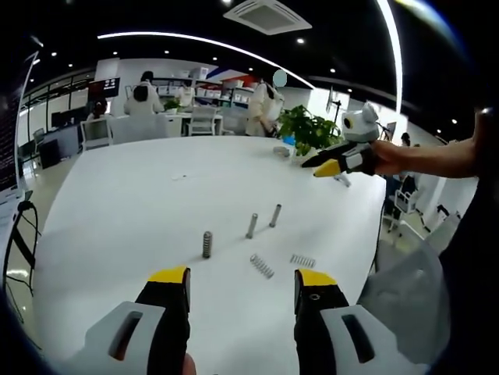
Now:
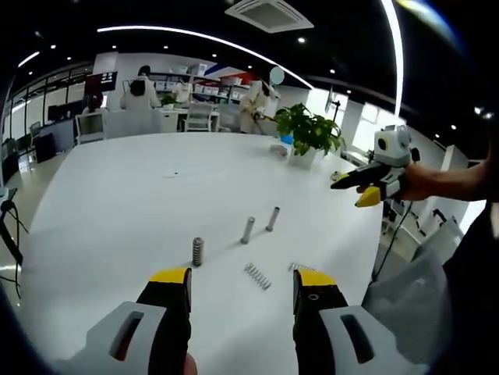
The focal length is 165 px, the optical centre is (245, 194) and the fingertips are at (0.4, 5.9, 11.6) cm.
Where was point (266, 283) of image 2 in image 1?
[269, 272]
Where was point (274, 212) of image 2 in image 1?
[277, 209]
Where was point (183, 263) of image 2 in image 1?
[192, 257]
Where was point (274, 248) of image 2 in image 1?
[277, 243]
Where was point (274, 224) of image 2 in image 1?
[276, 220]
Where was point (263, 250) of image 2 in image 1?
[267, 244]
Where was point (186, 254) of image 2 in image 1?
[197, 247]
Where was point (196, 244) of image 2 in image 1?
[206, 237]
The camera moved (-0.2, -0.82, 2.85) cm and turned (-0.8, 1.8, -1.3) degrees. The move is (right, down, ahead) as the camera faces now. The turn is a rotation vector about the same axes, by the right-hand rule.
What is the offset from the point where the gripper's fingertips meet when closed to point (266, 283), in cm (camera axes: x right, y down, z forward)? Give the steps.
Match in image 1: (269, 272)
Lens distortion: too large to triangulate
Depth by eye ≈ 23.7 cm
Right of the camera ≈ 3.4 cm
Down from the camera ≈ 14.3 cm
Offset = (right, down, depth) - fingertips = (3.4, 14.3, 23.7) - (0.4, 5.9, 11.6) = (3.0, 8.4, 12.1) cm
Between the fingers? no
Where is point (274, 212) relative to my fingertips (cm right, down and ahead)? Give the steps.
Match in image 1: (277, 209)
Lens distortion: small
Without the rotation = (277, 209) rotated by (0.8, -1.8, 1.3) degrees = (271, 207)
Shift in y = 207 - 212 = -5 px, too small to triangulate
Depth by eye ≈ 33.4 cm
Right of the camera ≈ 6.1 cm
Down from the camera ≈ 3.6 cm
Offset = (right, down, depth) - fingertips = (6.1, 3.6, 33.4) - (0.4, 5.9, 11.6) = (5.7, -2.3, 21.8) cm
Between the fingers? no
